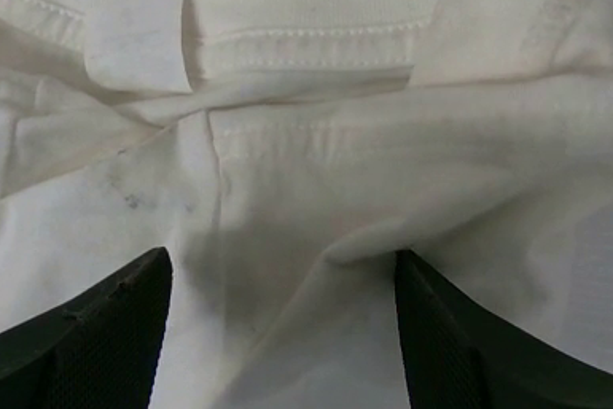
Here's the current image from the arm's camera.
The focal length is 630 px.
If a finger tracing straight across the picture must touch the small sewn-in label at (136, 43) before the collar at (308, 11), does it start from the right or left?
Left
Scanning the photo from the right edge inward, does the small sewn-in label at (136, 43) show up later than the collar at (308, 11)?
Yes
